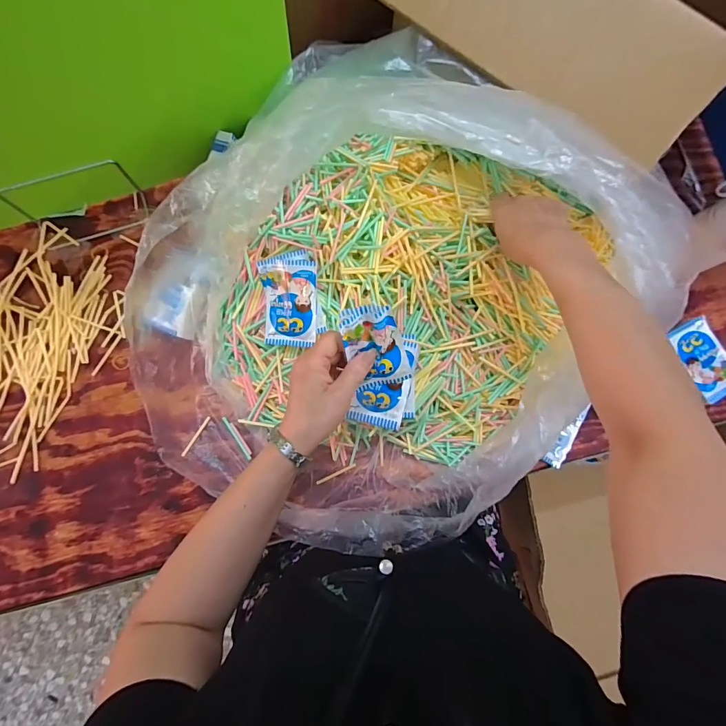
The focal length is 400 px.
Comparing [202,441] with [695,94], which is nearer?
[695,94]

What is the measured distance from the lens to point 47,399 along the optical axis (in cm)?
52.0

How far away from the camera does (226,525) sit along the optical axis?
35.5cm

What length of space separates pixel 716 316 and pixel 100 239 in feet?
2.978

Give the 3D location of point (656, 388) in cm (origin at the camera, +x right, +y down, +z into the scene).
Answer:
(21.2, 1.9, 28.6)

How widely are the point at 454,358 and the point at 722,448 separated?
27.1 centimetres

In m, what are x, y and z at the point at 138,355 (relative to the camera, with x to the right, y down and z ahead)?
(-0.262, -0.009, 0.462)

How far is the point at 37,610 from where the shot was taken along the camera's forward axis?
3.435ft

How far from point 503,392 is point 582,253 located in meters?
0.195

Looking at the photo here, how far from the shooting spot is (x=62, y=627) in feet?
3.460

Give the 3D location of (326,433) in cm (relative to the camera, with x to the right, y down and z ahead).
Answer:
(-3.5, 6.7, 37.3)

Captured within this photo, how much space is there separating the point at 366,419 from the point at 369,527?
12.5cm

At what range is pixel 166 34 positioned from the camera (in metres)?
0.657

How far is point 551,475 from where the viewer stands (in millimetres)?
892

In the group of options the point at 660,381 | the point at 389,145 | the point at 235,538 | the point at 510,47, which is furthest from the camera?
the point at 389,145

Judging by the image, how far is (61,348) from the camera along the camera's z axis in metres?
0.525

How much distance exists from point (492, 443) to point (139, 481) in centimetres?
45.0

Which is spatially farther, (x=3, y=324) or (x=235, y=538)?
(x=3, y=324)

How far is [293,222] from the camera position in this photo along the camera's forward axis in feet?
1.597

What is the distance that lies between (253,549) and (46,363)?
388 millimetres

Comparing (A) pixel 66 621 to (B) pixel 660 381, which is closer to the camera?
(B) pixel 660 381

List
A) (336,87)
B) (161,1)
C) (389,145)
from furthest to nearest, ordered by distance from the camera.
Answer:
(161,1) > (389,145) > (336,87)

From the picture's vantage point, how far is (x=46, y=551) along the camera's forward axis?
50.4cm
